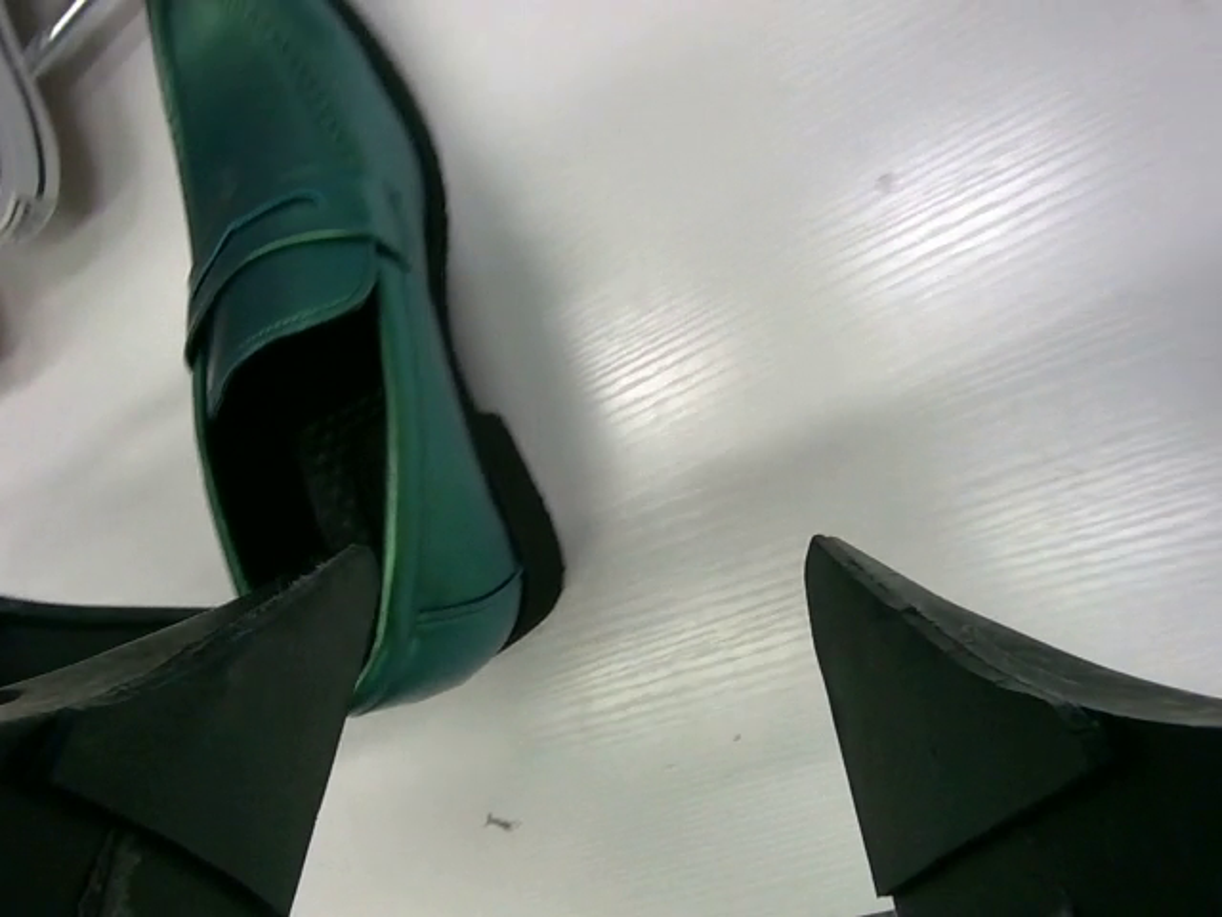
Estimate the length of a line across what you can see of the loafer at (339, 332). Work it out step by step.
True span ~ 9.2 cm
Edge pixels: (193, 378), (445, 299)
Apparent span = sqrt((445 - 193)**2 + (378 - 299)**2) = 264 px
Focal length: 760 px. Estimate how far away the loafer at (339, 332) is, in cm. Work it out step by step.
Distance = focal length * true span / apparent span = 760 * 9.2 / 264 = 26.5 cm
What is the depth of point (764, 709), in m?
0.278
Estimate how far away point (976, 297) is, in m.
0.237
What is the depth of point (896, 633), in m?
0.103
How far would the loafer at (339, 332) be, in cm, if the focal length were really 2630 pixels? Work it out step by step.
Distance = focal length * true span / apparent span = 2630 * 9.2 / 264 = 91.7 cm
